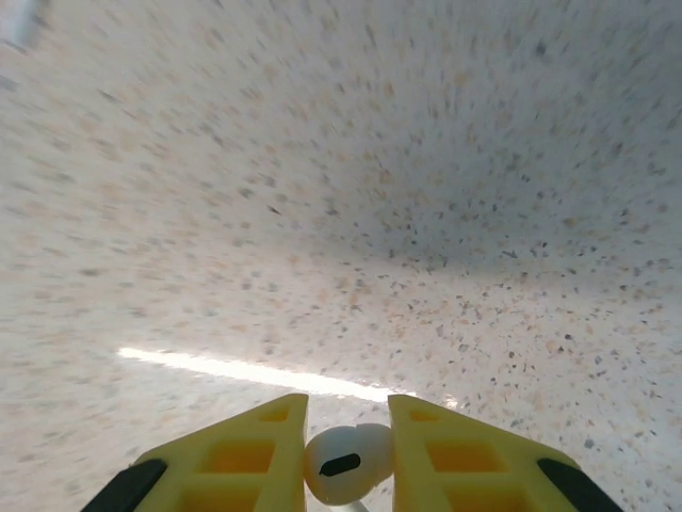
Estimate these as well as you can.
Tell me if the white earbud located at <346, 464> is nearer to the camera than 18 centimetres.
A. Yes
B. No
A
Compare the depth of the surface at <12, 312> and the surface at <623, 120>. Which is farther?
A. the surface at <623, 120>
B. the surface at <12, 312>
B
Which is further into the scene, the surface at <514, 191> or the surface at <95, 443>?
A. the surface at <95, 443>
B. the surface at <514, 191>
A
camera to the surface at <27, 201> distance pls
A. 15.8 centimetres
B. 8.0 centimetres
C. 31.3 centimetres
A
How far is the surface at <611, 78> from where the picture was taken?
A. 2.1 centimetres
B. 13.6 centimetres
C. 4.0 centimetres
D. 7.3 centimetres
B
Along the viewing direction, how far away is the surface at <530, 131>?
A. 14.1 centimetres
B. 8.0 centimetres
A
